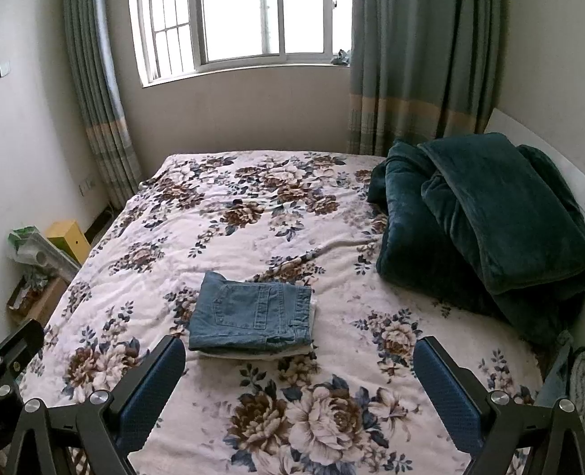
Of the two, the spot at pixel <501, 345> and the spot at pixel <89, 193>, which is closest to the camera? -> the spot at pixel <501, 345>
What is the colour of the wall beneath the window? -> Greyish beige.
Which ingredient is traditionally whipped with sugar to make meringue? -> Egg whites.
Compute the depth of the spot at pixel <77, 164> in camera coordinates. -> about 157.9 cm
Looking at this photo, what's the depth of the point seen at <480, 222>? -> about 62.4 cm
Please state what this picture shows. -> The picture shows a bedroom viewed from above a bed with a floral sheet, on which folded fabric lies between two black gripper fingers.
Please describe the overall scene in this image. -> A bed covered with a floral-patterned sheet stands in a room, with folded blue-grey fabric near its middle and a heap of dark teal bedding on the right. Behind it is a bright window flanked by long curtains, and assorted items lie on the floor at the left. Two black gripper fingers extend into the lower part of the view.
